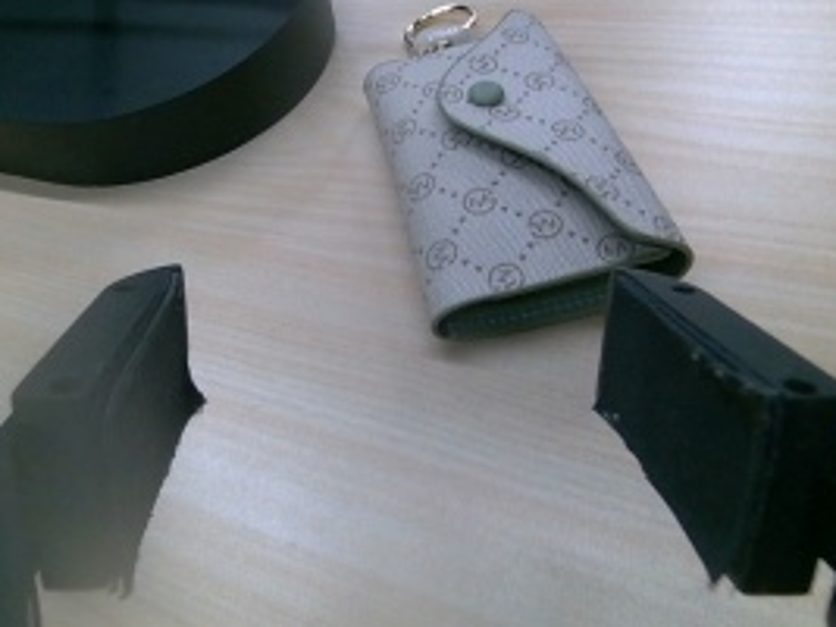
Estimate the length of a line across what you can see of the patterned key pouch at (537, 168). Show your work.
True size: about 5.9 cm
Edges: (409, 219), (616, 137)
Size in pixels = sqrt((616 - 409)^2 + (219 - 137)^2) = 223 px
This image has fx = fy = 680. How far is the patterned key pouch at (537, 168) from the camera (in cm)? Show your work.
Depth = focal length * true size / size in pixels = 680 * 5.9 / 223 = 18.0 cm
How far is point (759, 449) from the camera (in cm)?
6.7
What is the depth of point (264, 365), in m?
0.185
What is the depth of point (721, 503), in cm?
7.3
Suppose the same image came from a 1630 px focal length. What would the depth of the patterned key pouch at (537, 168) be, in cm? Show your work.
Depth = focal length * true size / size in pixels = 1630 * 5.9 / 223 = 43.1 cm
